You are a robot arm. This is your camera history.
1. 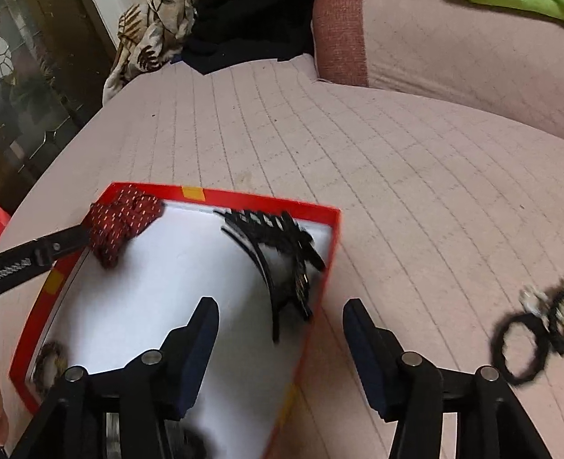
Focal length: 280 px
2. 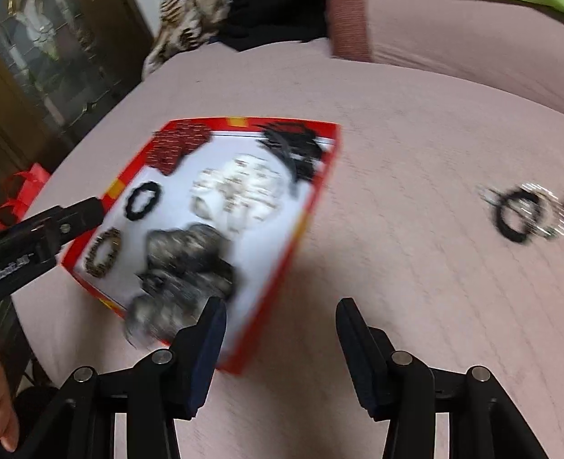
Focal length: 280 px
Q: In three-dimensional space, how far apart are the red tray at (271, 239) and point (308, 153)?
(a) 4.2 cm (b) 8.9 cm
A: (b)
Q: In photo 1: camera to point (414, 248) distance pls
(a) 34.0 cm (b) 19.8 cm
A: (b)
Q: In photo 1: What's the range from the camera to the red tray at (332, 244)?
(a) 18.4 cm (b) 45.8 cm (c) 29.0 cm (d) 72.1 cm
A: (a)
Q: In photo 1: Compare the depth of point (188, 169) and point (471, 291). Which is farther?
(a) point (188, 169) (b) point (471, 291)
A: (a)
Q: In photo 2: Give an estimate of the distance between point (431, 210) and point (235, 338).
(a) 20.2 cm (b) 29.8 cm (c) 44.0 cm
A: (a)
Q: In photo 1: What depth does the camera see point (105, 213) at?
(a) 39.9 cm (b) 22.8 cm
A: (b)
